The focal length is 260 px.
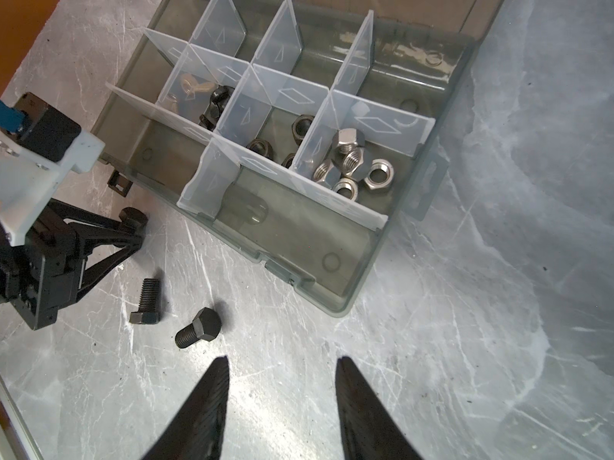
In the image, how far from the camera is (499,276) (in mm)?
200

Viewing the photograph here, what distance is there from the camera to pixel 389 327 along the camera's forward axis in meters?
0.208

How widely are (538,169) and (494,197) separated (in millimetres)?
34

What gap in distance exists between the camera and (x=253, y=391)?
0.723 feet

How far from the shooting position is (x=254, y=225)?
242 mm

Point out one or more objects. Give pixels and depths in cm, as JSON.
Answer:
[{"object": "open case", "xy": [361, 278], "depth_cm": 17.1}]

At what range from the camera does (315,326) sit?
21.9 cm

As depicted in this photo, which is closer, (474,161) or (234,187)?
(474,161)

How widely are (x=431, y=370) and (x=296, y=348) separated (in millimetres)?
100

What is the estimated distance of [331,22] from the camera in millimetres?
215

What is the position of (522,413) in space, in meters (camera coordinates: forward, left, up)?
(0.186, -0.138, -0.111)

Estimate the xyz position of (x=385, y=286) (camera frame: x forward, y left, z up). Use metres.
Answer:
(0.214, -0.061, -0.041)

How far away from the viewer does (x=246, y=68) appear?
8.26 inches

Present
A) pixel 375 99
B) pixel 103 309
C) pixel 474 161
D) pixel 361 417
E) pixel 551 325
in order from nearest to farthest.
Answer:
pixel 361 417, pixel 551 325, pixel 474 161, pixel 375 99, pixel 103 309

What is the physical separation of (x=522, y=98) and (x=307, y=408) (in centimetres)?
28.3

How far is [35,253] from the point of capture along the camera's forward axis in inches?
6.36

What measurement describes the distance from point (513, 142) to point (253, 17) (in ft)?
0.832

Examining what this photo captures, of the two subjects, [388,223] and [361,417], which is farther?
[388,223]
